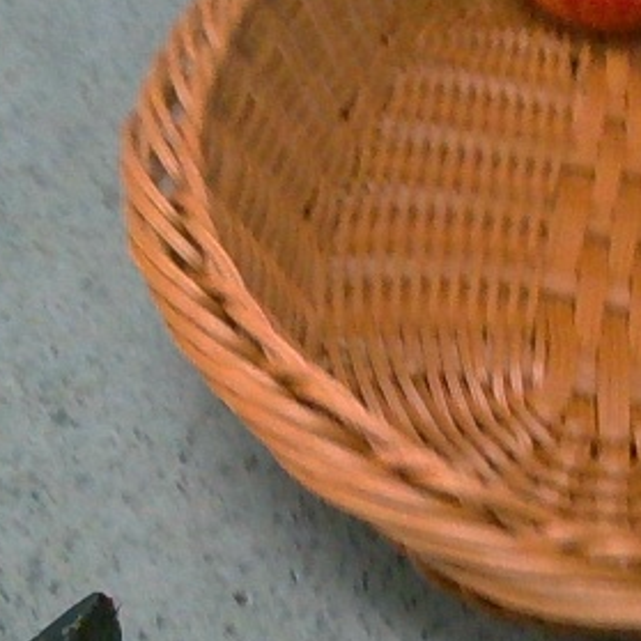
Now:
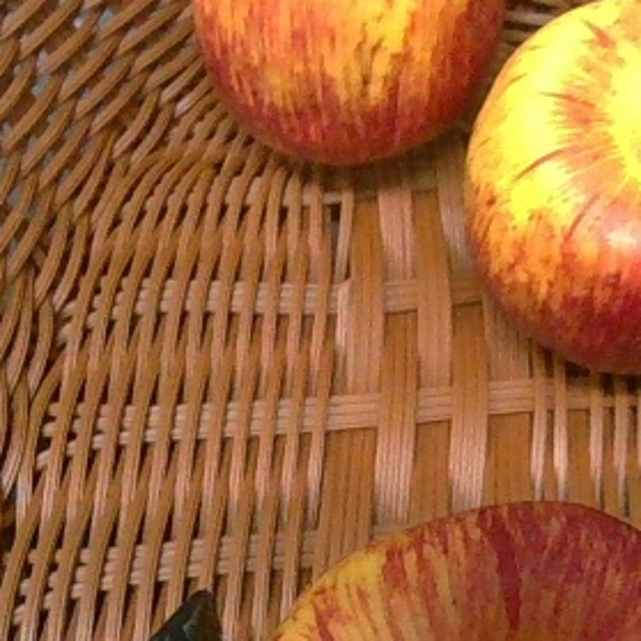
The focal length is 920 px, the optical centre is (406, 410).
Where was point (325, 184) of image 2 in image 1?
[571, 44]
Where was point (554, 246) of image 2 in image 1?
out of view
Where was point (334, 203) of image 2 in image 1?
[576, 57]
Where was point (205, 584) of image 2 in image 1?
[480, 216]
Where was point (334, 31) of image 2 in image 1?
out of view
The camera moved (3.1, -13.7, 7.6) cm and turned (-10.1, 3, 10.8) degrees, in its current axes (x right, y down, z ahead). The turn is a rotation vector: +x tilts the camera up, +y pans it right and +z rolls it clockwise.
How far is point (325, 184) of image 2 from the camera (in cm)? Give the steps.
In image 1: (571, 44)
Lens distortion: small
Corrected for the turn = (571, 44) rotated by (10.1, -3, -10.8) degrees = (441, -179)
Disparity in y = -179 − 184 = -363 px
Pixels from centre = -179 − 410 = -589 px
Depth = (focal length × move down − pixels from centre × move ahead) ÷ disparity = (920 × (-13.7) − (-589) × 7.6) ÷ (-363) = (-12604 − (-4476.4)) ÷ (-363) = -8127.6 ÷ (-363) = 22.4 cm
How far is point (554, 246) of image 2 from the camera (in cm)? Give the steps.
In image 1: out of view, so can't triangulate
Depth ≈ 16.0 cm
